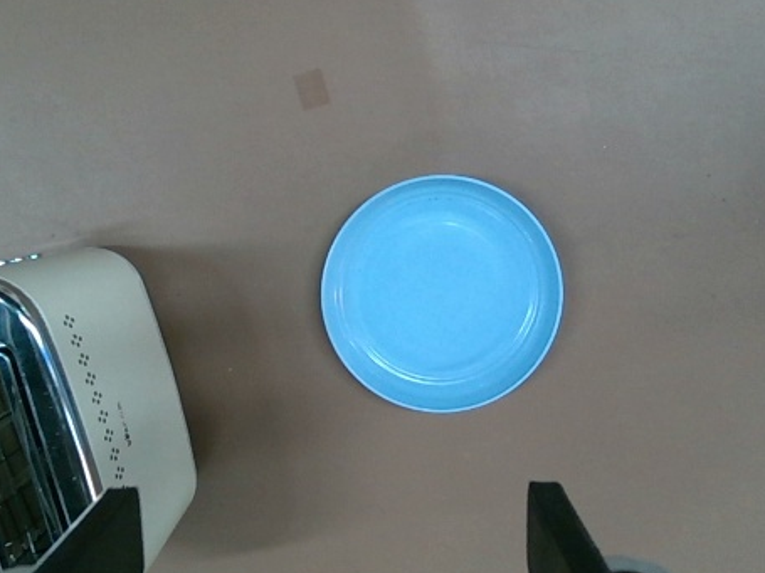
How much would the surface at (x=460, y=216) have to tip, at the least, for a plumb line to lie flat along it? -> 81 deg
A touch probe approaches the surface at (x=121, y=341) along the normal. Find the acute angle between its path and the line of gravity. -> 89 deg
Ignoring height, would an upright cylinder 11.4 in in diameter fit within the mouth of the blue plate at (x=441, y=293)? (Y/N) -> N
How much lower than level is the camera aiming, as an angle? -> 81 deg
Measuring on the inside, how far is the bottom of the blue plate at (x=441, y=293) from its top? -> 0.5 in
